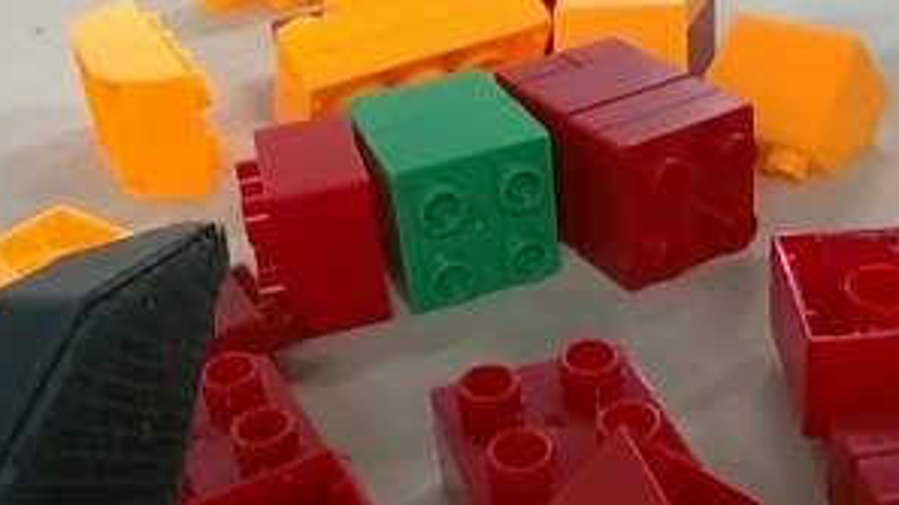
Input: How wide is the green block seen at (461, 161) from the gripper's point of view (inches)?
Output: 1.2 inches
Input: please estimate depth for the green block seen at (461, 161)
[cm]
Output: 20.5 centimetres
